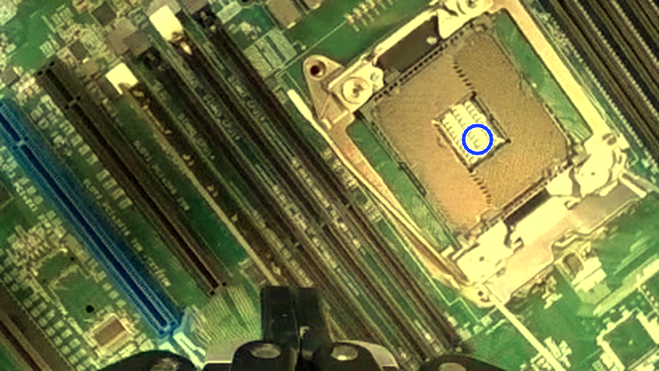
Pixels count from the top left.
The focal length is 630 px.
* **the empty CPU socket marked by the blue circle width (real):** 5 centimetres
